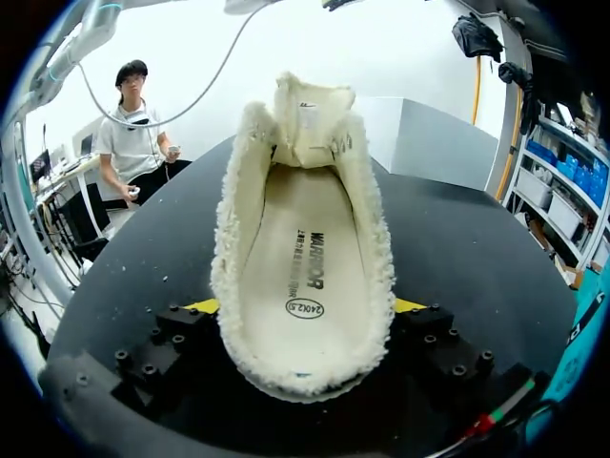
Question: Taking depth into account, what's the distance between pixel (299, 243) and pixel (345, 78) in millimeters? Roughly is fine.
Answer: about 1451 millimeters

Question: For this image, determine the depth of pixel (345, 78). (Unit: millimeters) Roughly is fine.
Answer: about 1094 millimeters

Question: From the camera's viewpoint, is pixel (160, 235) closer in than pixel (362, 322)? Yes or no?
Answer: no

